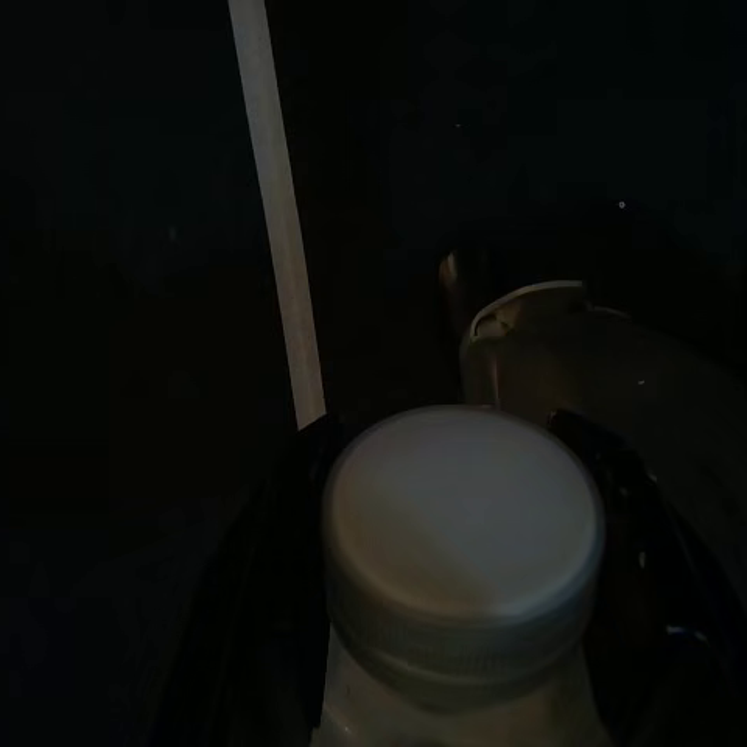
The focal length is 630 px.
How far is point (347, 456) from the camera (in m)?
0.085
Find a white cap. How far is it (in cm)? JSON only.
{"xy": [464, 533], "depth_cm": 7.2}
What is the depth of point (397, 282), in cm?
57.9
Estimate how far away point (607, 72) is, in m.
0.541
